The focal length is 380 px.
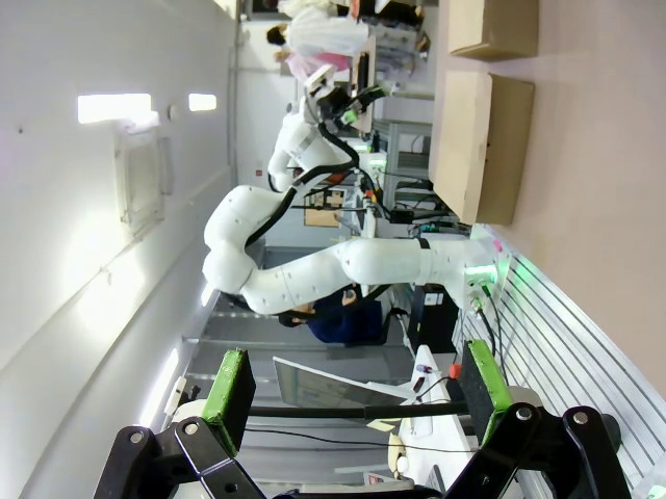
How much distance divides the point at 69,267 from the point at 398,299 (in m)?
2.28

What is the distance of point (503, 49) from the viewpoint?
466 millimetres

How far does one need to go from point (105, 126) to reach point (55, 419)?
1.89 meters

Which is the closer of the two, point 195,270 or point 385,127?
point 385,127

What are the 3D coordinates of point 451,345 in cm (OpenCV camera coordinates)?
(77.3, 58.3, 236.0)

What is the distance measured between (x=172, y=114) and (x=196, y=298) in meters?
1.91

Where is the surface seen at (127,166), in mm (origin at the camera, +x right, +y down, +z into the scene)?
(-1528, -668, 2497)

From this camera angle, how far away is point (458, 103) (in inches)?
23.50

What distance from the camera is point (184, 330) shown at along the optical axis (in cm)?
352.4

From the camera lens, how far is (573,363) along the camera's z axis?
0.56m

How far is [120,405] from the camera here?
2259 millimetres

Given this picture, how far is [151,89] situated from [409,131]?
2.20 metres

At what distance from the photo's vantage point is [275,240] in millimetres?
5279

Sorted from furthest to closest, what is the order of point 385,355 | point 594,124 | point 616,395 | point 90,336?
point 385,355 → point 90,336 → point 616,395 → point 594,124

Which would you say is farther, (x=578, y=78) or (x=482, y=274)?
(x=482, y=274)

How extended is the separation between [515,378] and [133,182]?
2.80 meters

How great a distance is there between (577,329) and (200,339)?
363.2cm

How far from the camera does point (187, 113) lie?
360.0cm

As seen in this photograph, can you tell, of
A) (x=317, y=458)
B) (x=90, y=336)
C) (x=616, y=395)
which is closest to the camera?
(x=616, y=395)

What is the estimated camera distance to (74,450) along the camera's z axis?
1667mm

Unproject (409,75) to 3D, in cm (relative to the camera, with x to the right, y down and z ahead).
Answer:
(92.2, -217.7, 415.3)

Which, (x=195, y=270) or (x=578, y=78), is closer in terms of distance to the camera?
(x=578, y=78)

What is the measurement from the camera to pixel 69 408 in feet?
5.58
